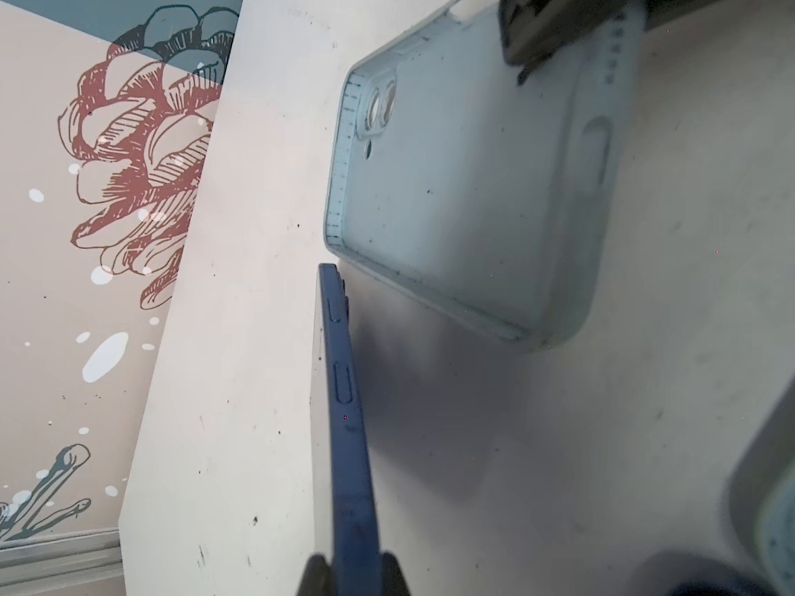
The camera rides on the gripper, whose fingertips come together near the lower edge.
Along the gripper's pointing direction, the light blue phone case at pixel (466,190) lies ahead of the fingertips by 94mm.
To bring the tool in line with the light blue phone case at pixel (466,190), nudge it right.
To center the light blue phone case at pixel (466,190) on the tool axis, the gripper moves 41mm to the right and 50mm up.
